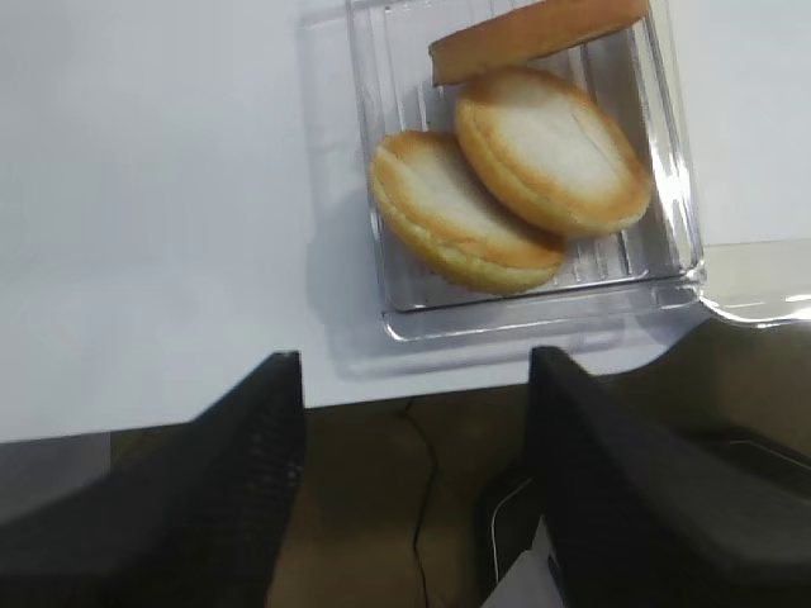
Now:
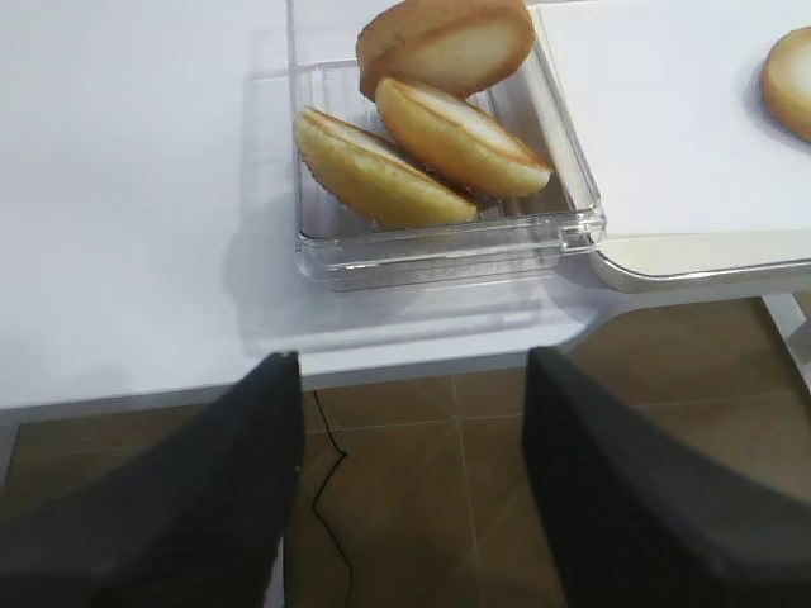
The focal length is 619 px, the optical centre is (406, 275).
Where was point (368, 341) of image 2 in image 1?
[451, 364]
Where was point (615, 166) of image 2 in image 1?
[722, 142]
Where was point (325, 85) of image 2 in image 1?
[387, 35]
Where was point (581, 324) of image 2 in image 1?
[663, 346]
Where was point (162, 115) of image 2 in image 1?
[215, 84]
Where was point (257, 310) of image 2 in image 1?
[344, 331]
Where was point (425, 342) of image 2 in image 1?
[505, 365]
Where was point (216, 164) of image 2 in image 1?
[281, 151]
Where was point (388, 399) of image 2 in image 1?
hidden
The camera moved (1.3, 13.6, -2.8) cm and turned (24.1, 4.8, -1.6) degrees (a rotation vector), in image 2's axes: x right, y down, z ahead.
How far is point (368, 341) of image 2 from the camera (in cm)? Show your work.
Same point in image 1: (451, 364)
Lens distortion: small
Corrected for the turn = (451, 364) rotated by (-24.1, -4.8, 1.6) degrees = (394, 666)
Disparity in y = 666 − 341 = 325 px
Pixels from centre = 666 − 275 = 391 px
Depth = (focal length × move down − pixels from centre × move ahead) / disparity = (619 × 13.6 − 391 × (-2.8)) / 325 = (8418.4 − (-1094.8)) / 325 = 9513.2 / 325 = 29.3 cm
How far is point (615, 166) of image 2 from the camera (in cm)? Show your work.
Same point in image 1: (722, 142)
Lens distortion: small
Corrected for the turn = (722, 142) rotated by (-24.1, -4.8, 1.6) degrees = (659, 414)
Disparity in y = 414 − 166 = 248 px
Pixels from centre = 414 − 275 = 139 px
Depth = (focal length × move down − pixels from centre × move ahead) / disparity = (619 × 13.6 − 139 × (-2.8)) / 248 = (8418.4 − (-389.2)) / 248 = 8807.6 / 248 = 35.5 cm
